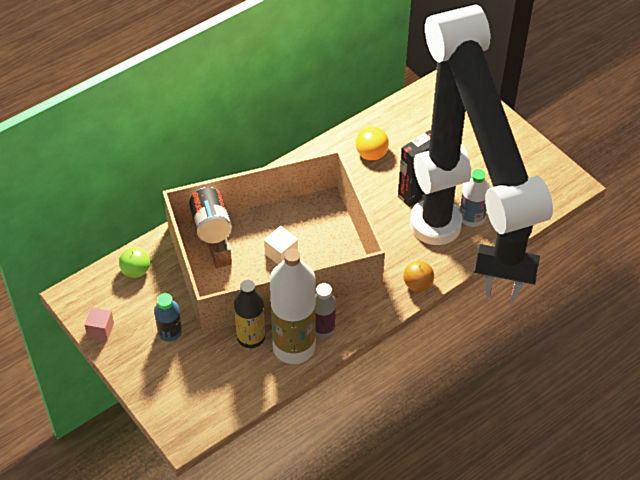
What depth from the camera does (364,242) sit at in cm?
272.0

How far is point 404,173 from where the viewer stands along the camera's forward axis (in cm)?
275.3

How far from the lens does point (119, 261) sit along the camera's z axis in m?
2.66

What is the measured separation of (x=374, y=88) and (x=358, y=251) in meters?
0.72

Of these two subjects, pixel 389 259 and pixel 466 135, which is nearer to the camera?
pixel 389 259

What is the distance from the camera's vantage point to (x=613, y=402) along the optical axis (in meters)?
3.53

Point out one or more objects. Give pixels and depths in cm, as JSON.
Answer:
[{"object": "cube", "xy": [279, 244], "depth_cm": 268.1}, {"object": "bottle", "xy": [324, 311], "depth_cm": 252.2}]

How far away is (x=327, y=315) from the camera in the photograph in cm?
253.5

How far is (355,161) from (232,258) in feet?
1.30

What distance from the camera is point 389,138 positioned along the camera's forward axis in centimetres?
294.7

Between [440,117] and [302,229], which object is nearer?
[440,117]

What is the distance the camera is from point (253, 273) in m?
2.70

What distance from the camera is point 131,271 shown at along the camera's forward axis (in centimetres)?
265.2

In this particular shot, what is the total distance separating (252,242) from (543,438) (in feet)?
3.86

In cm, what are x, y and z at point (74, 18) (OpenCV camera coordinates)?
(-88.4, -79.7, 450.0)

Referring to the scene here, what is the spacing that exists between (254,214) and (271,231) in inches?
2.45

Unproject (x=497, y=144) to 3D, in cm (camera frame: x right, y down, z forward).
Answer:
(32.2, -17.3, 227.0)

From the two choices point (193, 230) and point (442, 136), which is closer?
point (442, 136)
